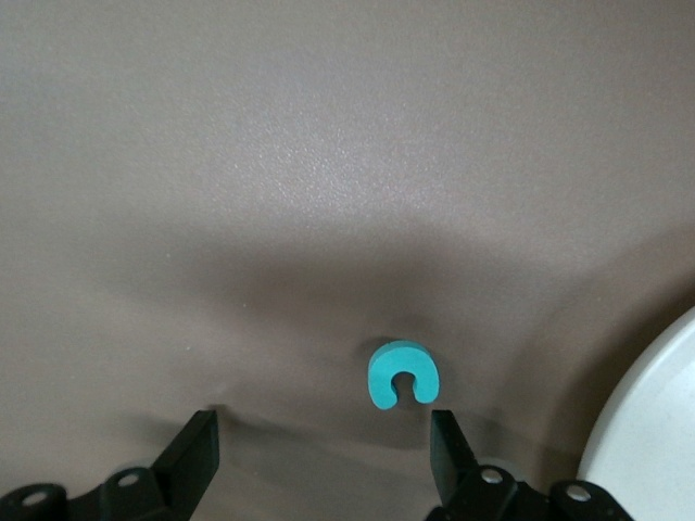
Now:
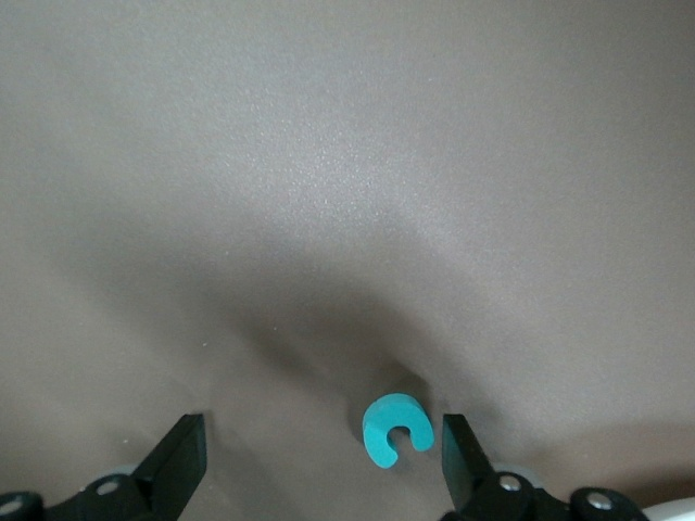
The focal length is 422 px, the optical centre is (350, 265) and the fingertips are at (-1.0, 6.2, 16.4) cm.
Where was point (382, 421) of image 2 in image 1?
[389, 363]
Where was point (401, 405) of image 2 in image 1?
[407, 352]
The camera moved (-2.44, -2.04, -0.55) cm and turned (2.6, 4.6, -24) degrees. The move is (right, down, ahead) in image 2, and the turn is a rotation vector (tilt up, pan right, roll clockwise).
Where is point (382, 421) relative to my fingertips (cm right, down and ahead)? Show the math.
Same point in image 1: (389, 363)
Lens distortion: small
Corrected for the turn = (389, 363) rotated by (-2.6, -4.6, 24) degrees = (309, 383)
Shift in x = 309 − 382 = -73 px
Pixels from centre = 309 − 350 = -41 px
Depth = (focal length × move right − pixels from centre × move ahead) ÷ shift = (422 × (-2.44) − (-41) × (-0.55)) ÷ (-73) = (-1029.68 − 22.55) ÷ (-73) = -1052.23 ÷ (-73) = 14.4 cm
Right of the camera = (x − centre x) × depth ÷ focal length = (382 − 350) × 14.4 ÷ 422 = 1.1 cm
Down from the camera = (y − centre y) × depth ÷ focal length = (421 − 265) × 14.4 ÷ 422 = 5.3 cm
Offset = (right, down, depth) − fingertips = (1.1, 5.3, 14.4) − (-1.0, 6.2, 16.4) = (2.1, -0.9, -2.0) cm
Between the fingers? maybe
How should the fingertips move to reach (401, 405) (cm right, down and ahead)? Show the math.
Same point in image 1: (407, 352)
Lens distortion: small
Corrected for the turn = (407, 352) rotated by (-2.6, -4.6, 24) degrees = (330, 380)
Shift in x = 330 − 401 = -71 px
Pixels from centre = 330 − 350 = -20 px
Depth = (focal length × move right − pixels from centre × move ahead) ÷ shift = (422 × (-2.44) − (-20) × (-0.55)) ÷ (-71) = (-1029.68 − 11) ÷ (-71) = -1040.68 ÷ (-71) = 14.7 cm
Right of the camera = (x − centre x) × depth ÷ focal length = (401 − 350) × 14.7 ÷ 422 = 1.8 cm
Down from the camera = (y − centre y) × depth ÷ focal length = (405 − 265) × 14.7 ÷ 422 = 4.9 cm
Offset = (right, down, depth) − fingertips = (1.8, 4.9, 14.7) − (-1.0, 6.2, 16.4) = (2.8, -1.3, -1.7) cm
Between the fingers? maybe
